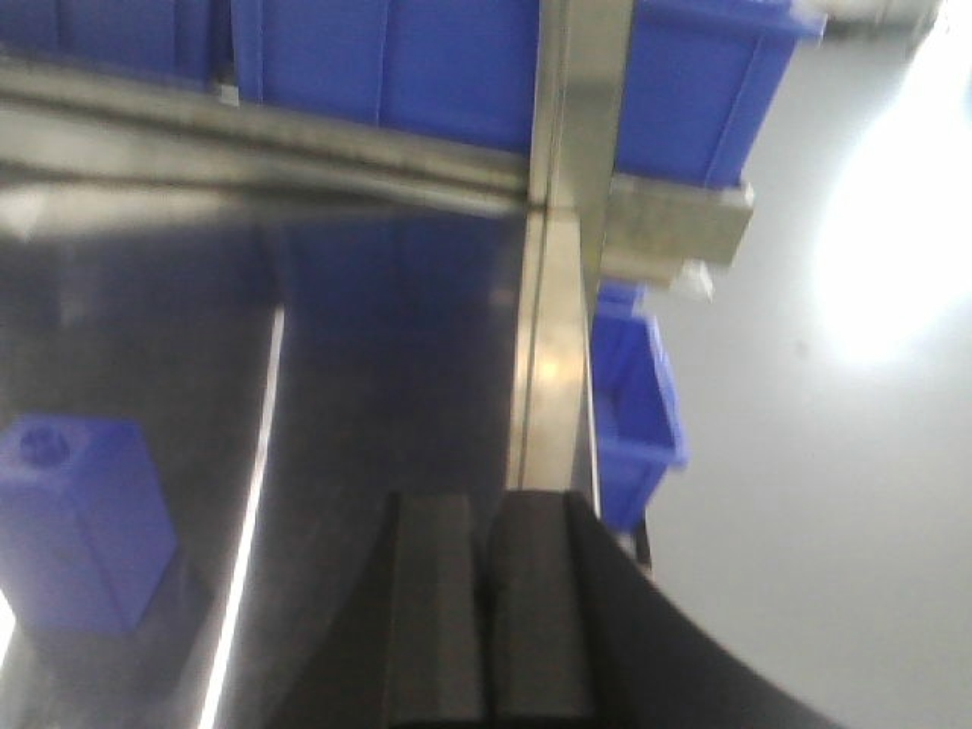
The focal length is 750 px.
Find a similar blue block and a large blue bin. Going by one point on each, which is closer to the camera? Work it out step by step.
Similar blue block: at (85, 530), depth ≈ 25.0 cm
Large blue bin: at (635, 401), depth ≈ 114.4 cm
Comparison: 25.0 < 114.4
Closer: similar blue block
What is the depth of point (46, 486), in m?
0.24
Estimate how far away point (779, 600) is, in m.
1.15
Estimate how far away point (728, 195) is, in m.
0.65
